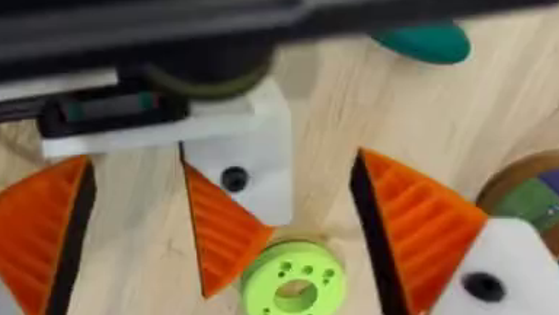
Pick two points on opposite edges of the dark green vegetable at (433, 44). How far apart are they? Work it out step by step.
True size ≈ 5.2 cm
Edges: (391, 49), (469, 40)
Size in the image = √((469 - 391)² + (49 - 40)²) = 79 px
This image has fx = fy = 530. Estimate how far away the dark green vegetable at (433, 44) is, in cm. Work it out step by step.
Depth = focal length × true size / size in the image = 530 × 5.2 / 79 = 34.9 cm
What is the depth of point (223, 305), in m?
0.47
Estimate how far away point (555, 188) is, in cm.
39.1
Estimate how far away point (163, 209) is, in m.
0.42
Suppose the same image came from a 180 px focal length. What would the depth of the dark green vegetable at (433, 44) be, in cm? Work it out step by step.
Depth = focal length × true size / size in the image = 180 × 5.2 / 79 = 11.8 cm
